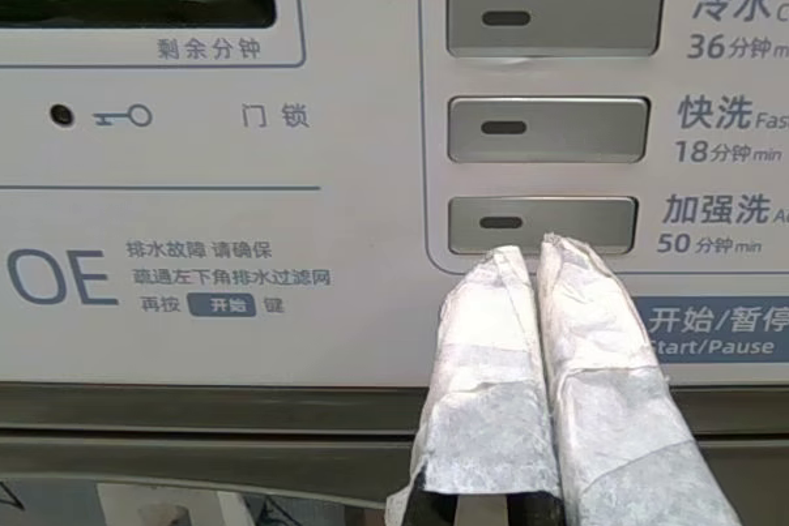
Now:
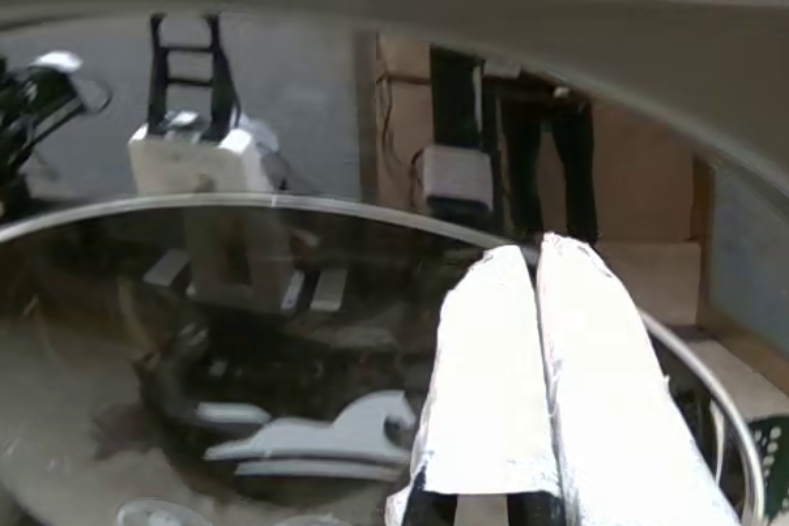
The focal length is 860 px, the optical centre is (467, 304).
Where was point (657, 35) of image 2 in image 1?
hidden
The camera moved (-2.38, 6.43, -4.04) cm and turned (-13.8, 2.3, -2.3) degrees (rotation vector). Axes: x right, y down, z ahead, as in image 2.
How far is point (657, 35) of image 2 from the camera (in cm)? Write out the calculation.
Same point in image 1: hidden, so can't triangulate
Depth: about 20.9 cm
